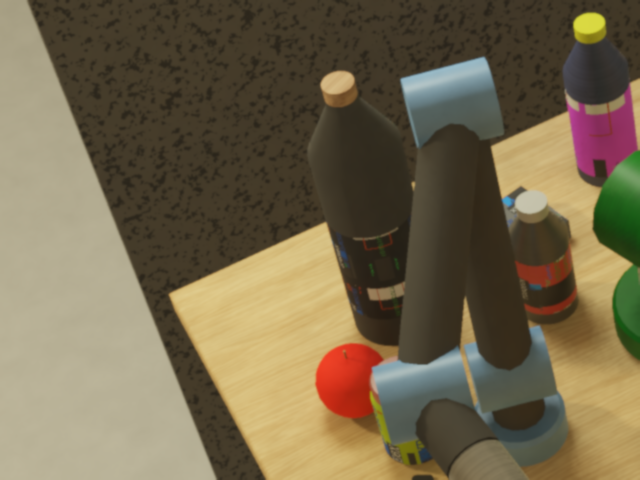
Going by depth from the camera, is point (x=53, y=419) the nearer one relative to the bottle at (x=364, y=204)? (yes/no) No.
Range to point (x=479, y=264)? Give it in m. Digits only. 1.65
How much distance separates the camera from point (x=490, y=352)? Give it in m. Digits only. 1.71
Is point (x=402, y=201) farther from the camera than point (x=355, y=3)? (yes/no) No.
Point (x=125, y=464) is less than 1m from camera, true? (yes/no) No.
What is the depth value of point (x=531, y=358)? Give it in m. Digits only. 1.72
